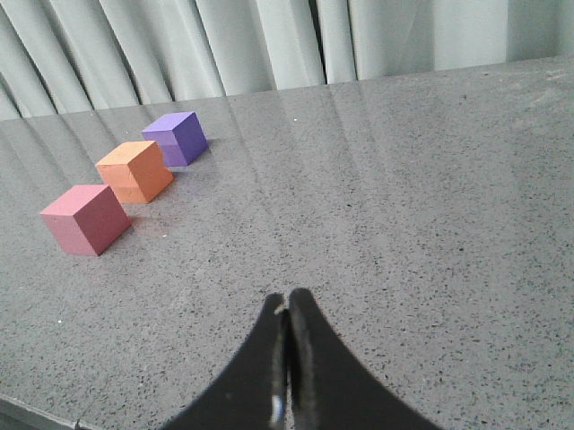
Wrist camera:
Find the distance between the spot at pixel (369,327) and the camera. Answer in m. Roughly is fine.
About 0.32 m.

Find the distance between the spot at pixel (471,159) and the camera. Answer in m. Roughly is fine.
About 0.46 m.

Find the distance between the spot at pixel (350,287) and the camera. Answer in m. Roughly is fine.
About 0.36 m.

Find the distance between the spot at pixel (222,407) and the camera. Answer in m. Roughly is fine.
About 0.07 m.

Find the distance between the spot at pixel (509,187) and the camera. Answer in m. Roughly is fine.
About 0.41 m.

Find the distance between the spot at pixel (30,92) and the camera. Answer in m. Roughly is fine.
About 1.08 m.

